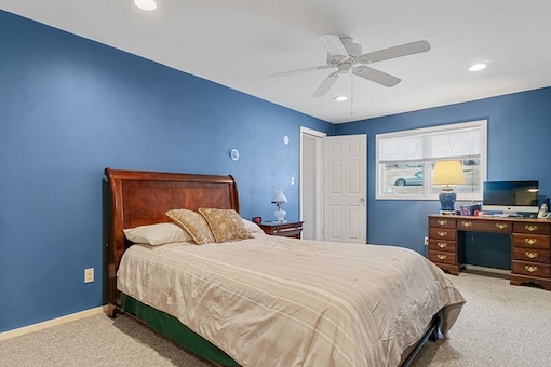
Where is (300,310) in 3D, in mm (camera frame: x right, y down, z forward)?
(115, 592, 1405)

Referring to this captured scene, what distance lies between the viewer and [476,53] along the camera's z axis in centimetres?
314

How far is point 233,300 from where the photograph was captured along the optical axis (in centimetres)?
166

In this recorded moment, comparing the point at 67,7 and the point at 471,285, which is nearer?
the point at 67,7

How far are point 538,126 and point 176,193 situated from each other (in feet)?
15.2

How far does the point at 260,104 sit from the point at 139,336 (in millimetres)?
3336

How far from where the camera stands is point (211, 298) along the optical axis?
1784 millimetres

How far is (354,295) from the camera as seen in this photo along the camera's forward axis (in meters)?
1.46

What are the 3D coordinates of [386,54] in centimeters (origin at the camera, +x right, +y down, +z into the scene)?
(81, -95, 236)

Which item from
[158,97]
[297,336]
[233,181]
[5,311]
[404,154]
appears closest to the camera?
[297,336]

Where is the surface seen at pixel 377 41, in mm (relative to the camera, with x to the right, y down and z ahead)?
(897, -1258, 2837)

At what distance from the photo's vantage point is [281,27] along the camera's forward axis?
8.41ft

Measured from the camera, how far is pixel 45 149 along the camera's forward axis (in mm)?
2436

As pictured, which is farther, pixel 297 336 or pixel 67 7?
pixel 67 7

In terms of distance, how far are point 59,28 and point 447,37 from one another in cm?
334

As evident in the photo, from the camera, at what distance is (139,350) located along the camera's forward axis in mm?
2080

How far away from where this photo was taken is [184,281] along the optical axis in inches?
78.4

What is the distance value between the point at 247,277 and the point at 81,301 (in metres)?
1.89

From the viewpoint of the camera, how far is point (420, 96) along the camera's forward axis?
14.6 feet

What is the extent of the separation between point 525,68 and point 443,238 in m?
2.18

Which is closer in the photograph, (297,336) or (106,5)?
(297,336)

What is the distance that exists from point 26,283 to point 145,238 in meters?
0.96

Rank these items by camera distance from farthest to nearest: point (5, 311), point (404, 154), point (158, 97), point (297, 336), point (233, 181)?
point (404, 154)
point (233, 181)
point (158, 97)
point (5, 311)
point (297, 336)
